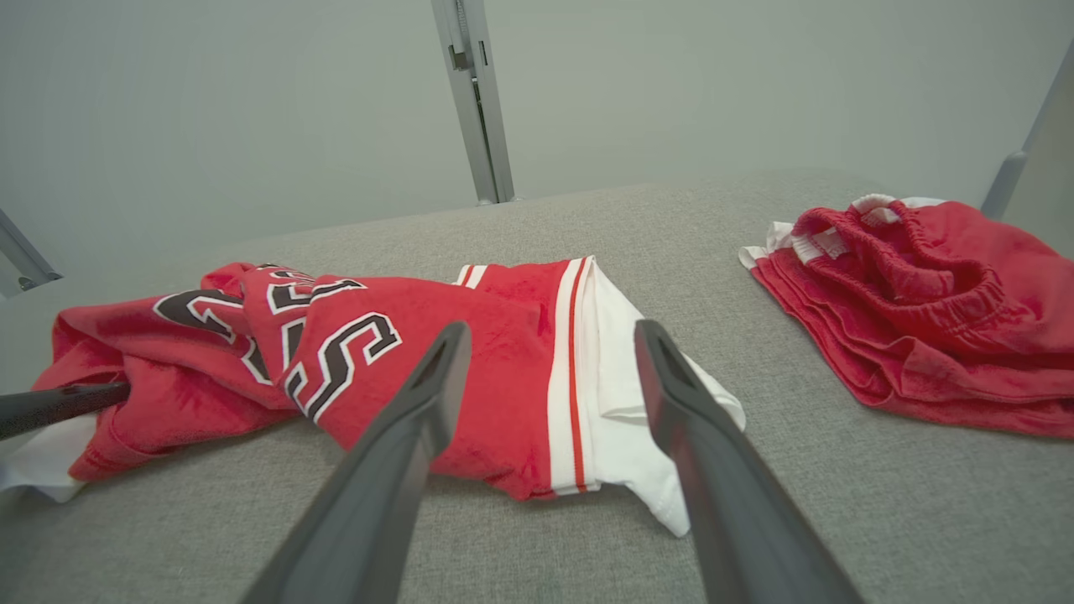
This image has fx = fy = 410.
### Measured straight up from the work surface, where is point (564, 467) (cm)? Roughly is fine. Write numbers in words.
two centimetres

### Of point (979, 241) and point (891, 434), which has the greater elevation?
point (979, 241)

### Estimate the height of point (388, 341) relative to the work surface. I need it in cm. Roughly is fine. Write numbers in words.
six centimetres

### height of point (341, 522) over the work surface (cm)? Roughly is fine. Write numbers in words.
twelve centimetres

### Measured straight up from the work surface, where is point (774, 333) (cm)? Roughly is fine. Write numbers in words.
zero centimetres

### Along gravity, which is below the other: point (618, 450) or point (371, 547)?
point (618, 450)

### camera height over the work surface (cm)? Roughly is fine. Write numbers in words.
eighteen centimetres

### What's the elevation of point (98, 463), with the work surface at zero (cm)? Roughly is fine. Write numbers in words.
two centimetres

